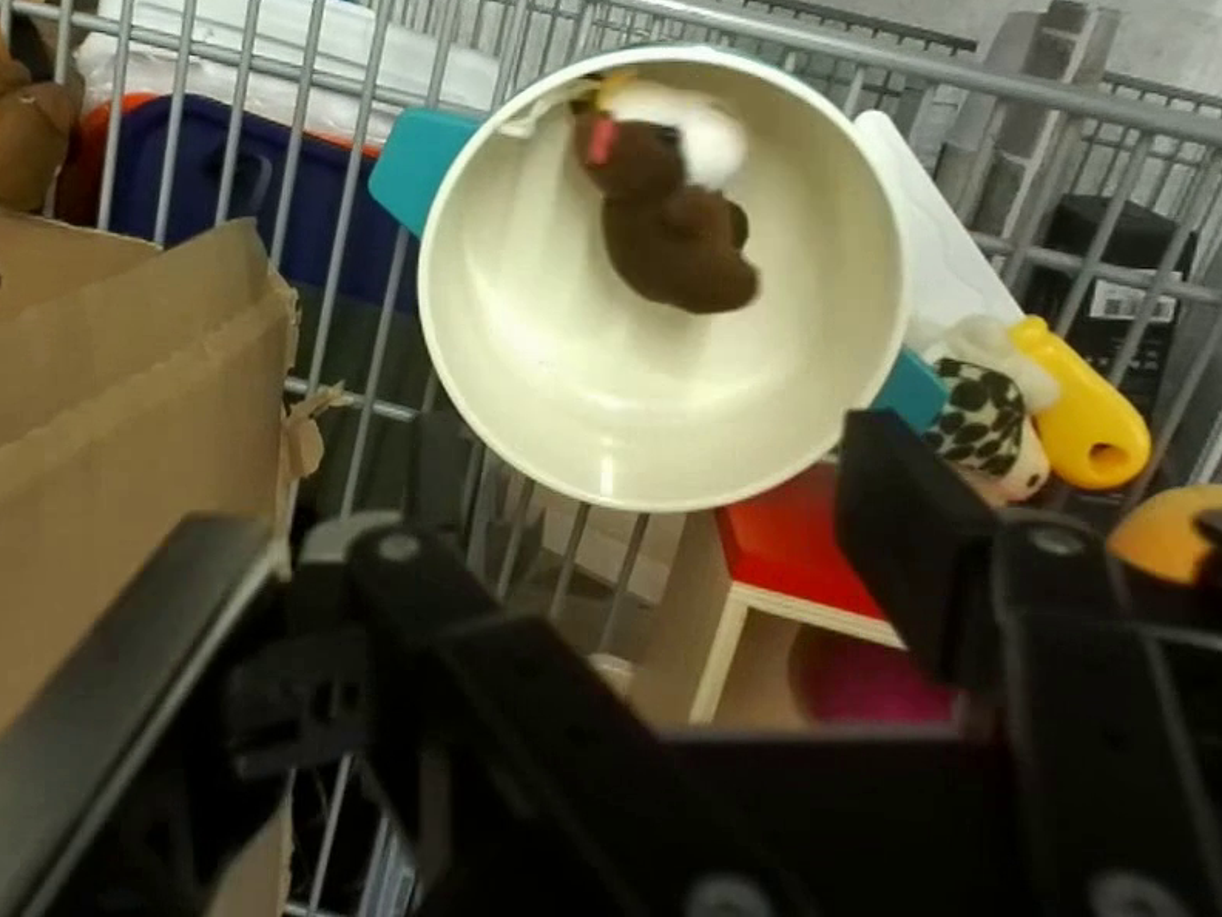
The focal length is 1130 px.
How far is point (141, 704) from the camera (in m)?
0.096
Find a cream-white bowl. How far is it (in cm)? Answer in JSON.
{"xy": [659, 409], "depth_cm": 34.1}
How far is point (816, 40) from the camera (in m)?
0.321
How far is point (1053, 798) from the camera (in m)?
0.077
